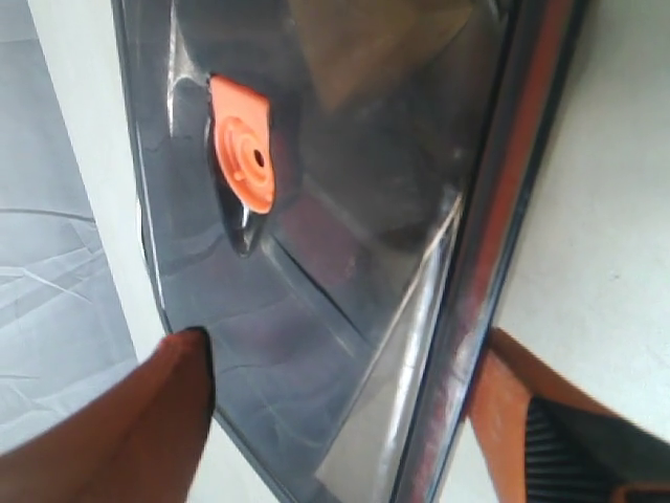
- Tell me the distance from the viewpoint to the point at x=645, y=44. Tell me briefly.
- The distance between the lens and the point at x=645, y=44 is 12.9 centimetres.
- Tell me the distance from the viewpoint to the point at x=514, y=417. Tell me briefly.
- The distance between the lens and the point at x=514, y=417 is 9.3 centimetres.
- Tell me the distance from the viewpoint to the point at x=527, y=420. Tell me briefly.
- The distance between the lens and the point at x=527, y=420 is 8.7 centimetres.
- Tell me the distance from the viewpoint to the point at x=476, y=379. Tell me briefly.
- The distance between the lens and the point at x=476, y=379 is 11.1 centimetres.
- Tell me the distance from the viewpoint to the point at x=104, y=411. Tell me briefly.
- The distance between the lens and the point at x=104, y=411 is 8.1 centimetres.
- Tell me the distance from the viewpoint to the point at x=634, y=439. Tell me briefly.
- The distance between the lens and the point at x=634, y=439 is 7.4 centimetres.
